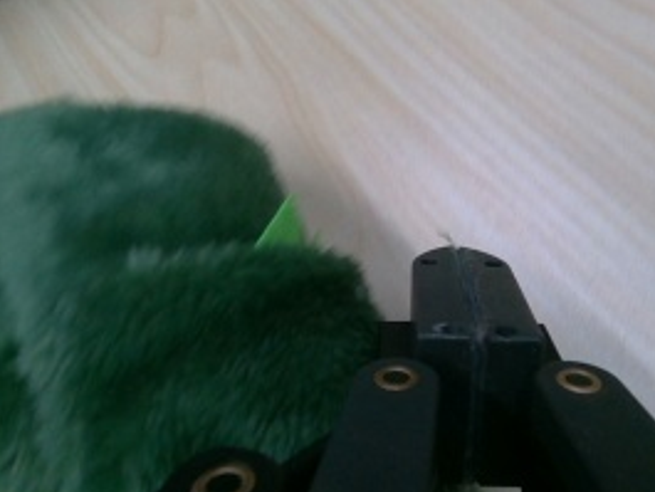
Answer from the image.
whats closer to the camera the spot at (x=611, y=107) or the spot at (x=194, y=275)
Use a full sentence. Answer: Comparing how far the spot at (x=611, y=107) and the spot at (x=194, y=275) are from the camera, the nearer is the spot at (x=194, y=275).
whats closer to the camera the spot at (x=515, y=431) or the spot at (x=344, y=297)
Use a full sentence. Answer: Comparing how far the spot at (x=515, y=431) and the spot at (x=344, y=297) are from the camera, the nearer is the spot at (x=515, y=431).
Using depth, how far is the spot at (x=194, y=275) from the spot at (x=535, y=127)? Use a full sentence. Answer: Going straight from the spot at (x=194, y=275) to the spot at (x=535, y=127) covers 11 cm.
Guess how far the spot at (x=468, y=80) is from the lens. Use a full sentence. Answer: Measured from the camera, the spot at (x=468, y=80) is 17 cm away.
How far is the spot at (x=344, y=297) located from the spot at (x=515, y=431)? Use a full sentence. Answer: The straight-line distance between the spot at (x=344, y=297) and the spot at (x=515, y=431) is 4 cm.
